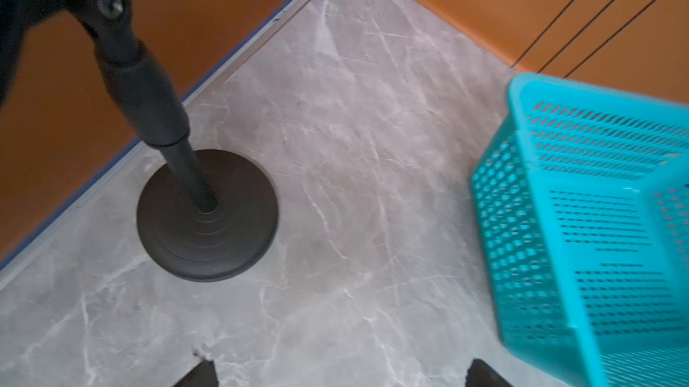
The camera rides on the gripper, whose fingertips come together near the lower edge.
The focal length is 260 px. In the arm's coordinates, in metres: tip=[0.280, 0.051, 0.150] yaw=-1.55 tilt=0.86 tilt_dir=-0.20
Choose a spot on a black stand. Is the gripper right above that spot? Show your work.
Black stand: at (207, 217)
Spot straight below the gripper: (303, 352)
Gap right in the picture: about -0.088 m
Gap up in the picture: about 0.101 m
Picture right, in the arm's axes = (cos(yaw), sin(yaw)) = (cos(-1.55), sin(-1.55)) = (0.021, -1.000)
Picture up, in the arm's axes = (-sin(yaw), cos(yaw)) = (1.000, 0.021)
Move = gap right * picture right + gap up * picture up = -0.088 * (0.021, -1.000) + 0.101 * (1.000, 0.021) = (0.099, 0.090) m
Goal = tip + move = (0.280, 0.051) + (0.099, 0.090) = (0.379, 0.141) m
Distance to move = sqrt(0.099^2 + 0.090^2) = 0.134 m
Lined up (within 0.02 m)? 0.134 >= 0.02, so no
